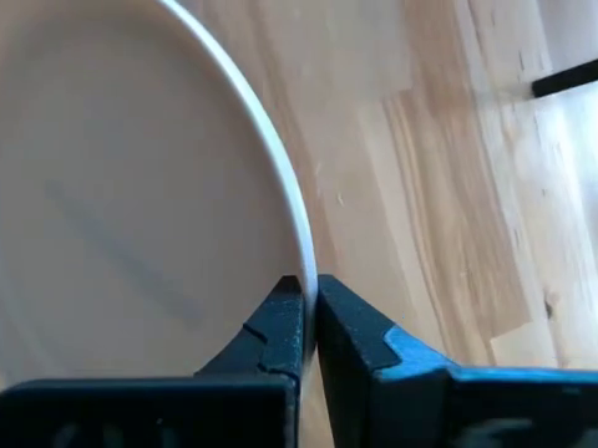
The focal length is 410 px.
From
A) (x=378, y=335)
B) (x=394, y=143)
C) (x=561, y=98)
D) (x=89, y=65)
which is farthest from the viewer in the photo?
(x=561, y=98)

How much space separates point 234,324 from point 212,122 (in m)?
0.06

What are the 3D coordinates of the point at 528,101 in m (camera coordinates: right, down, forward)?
(0.145, -0.078, 0.266)

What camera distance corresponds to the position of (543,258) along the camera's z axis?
279 mm

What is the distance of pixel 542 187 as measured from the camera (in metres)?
0.27

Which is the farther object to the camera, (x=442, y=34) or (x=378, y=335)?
(x=442, y=34)

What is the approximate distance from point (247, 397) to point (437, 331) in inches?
9.98

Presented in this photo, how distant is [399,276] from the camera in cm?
25.4

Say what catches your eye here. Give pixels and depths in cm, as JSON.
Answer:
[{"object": "beige plate", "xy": [101, 213], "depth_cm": 13.0}]

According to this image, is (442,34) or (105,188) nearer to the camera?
(105,188)

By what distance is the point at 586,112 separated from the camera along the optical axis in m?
0.28

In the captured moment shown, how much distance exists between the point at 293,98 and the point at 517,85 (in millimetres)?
145

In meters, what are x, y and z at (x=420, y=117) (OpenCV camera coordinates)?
(0.073, -0.064, 0.249)

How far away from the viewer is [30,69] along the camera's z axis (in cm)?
11.9

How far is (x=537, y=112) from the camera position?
268 millimetres

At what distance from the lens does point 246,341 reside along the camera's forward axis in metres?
0.07

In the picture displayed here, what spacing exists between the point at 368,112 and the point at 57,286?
18.4 cm

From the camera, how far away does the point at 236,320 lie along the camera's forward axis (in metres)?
0.12
